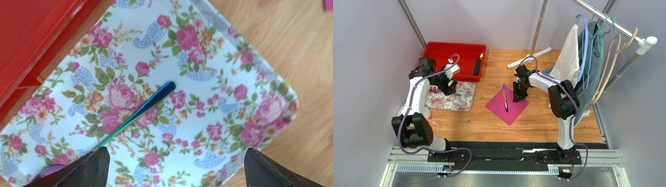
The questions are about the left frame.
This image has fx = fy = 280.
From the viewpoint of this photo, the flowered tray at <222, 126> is 30 cm away.
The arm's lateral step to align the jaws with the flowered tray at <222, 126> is 5 cm to the right.
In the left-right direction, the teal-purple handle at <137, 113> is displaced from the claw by 5 cm to the left.
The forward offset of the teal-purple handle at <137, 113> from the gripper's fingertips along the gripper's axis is 12 cm.
